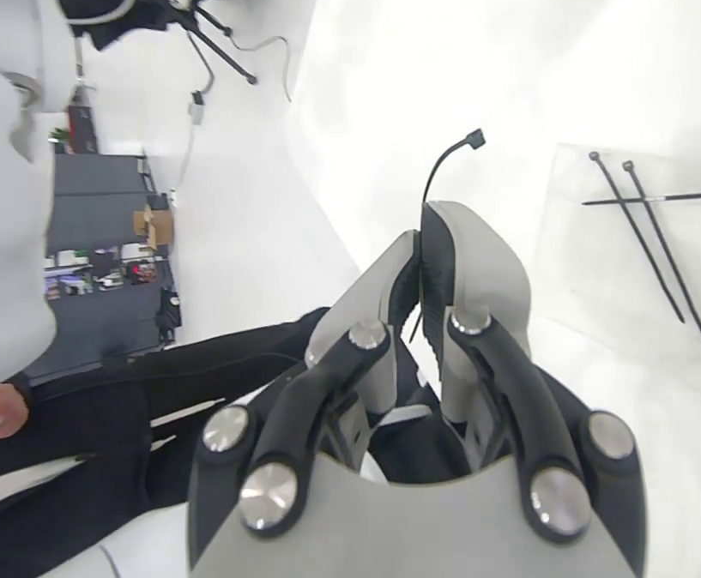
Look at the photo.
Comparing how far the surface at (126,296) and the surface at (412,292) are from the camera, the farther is the surface at (126,296).
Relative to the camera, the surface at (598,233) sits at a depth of 8 inches.
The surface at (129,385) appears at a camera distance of 35 inches.
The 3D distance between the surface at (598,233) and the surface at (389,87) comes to 9 inches.
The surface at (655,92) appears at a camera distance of 6 inches.
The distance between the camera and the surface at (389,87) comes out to 12 inches.
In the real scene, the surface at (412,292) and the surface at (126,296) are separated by 200 inches, point to point.
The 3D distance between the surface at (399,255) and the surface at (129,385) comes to 35 inches.
